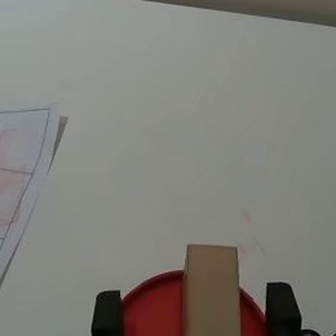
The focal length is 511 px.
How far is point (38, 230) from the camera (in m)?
0.242
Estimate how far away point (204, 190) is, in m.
0.254
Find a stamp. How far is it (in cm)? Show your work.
Location: (211, 321)
Endpoints: (184, 321), (240, 322)
Apparent size = √((240 − 184)² + (322 − 321)²) = 56 px
True size ≈ 1.7 cm
Distance from the camera = focal length × true size ÷ apparent size = 511 × 1.7 ÷ 56 = 15.5 cm
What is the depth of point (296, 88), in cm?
29.0
